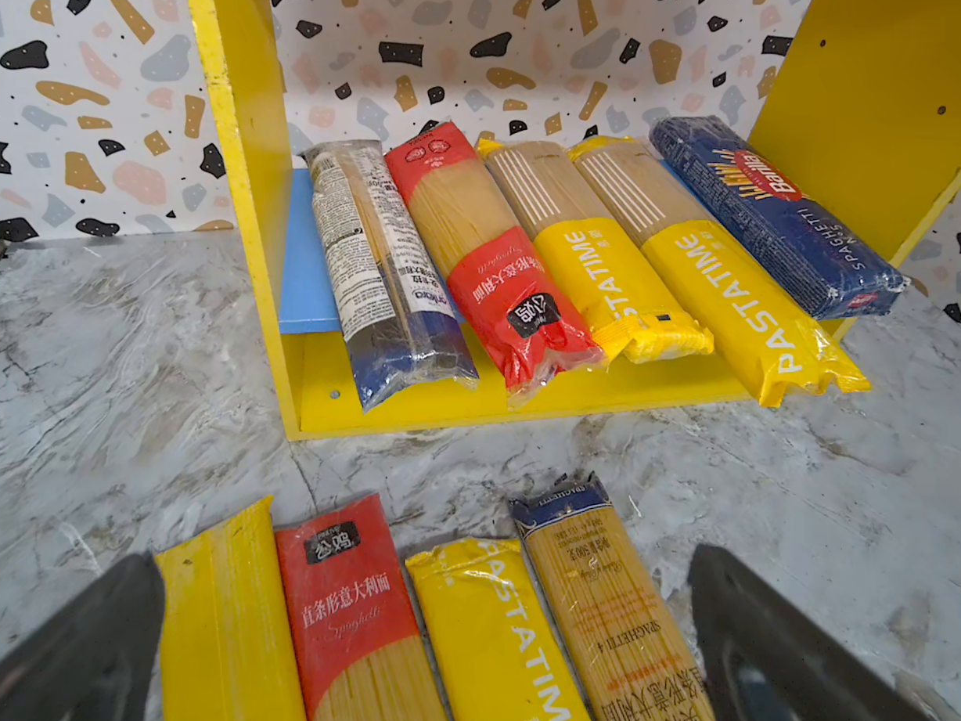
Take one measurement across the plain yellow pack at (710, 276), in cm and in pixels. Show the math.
Real size ≈ 29.2 cm
Edge pixels: (587, 139), (815, 393)
Size in pixels = √((815 − 587)² + (393 − 139)²) = 341 px
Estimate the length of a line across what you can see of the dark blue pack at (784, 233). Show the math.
Real size ≈ 26.2 cm
Edge pixels: (657, 123), (878, 314)
Size in pixels = √((878 − 657)² + (314 − 123)²) = 292 px
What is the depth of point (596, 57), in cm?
66.2
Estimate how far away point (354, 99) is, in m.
0.641
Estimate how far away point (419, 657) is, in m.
0.344
